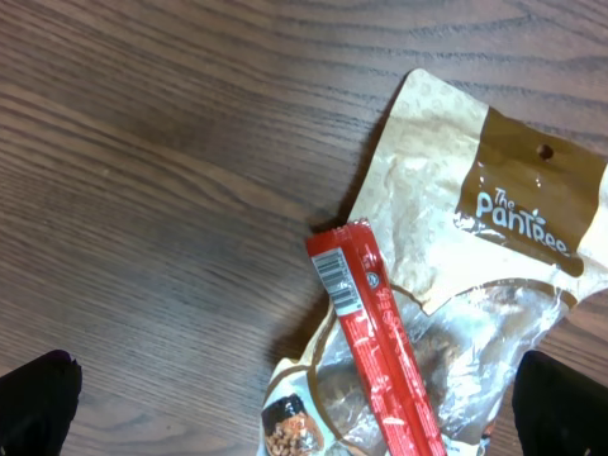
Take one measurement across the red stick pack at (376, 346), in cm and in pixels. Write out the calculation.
Actual size ≈ 2.7 cm
Edge pixels: (353, 355), (405, 336)
Apparent size = sqrt((405 - 353)^2 + (355 - 336)^2) = 55 px
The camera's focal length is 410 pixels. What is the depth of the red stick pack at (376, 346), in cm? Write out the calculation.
Distance = focal length * actual size / apparent size = 410 * 2.7 / 55 = 20.1 cm
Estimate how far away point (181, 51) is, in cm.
19.3
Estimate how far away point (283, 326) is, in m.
0.235
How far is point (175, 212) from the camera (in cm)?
21.5
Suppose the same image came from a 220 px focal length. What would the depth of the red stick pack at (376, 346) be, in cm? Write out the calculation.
Distance = focal length * actual size / apparent size = 220 * 2.7 / 55 = 10.8 cm
